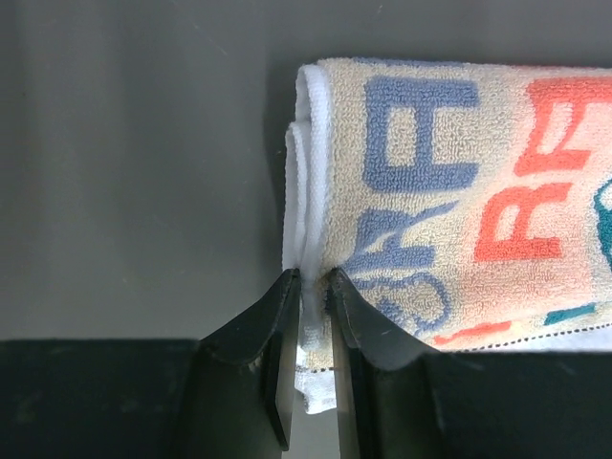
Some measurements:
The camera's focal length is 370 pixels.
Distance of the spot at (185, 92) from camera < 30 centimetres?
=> yep
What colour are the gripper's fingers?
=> Black
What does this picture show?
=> A black two-fingered gripper is at the edge of a folded cream towel with colourful letters, on a dark grey surface.
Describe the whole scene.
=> A folded cloth lies on a plain dark grey surface, running off the right side of the view. Its cream face has large blue, red-orange and teal lettering, and white fabric shows along its left and lower edges. Two black gripper fingers reach up from the bottom and meet the cloth near its lower left corner.
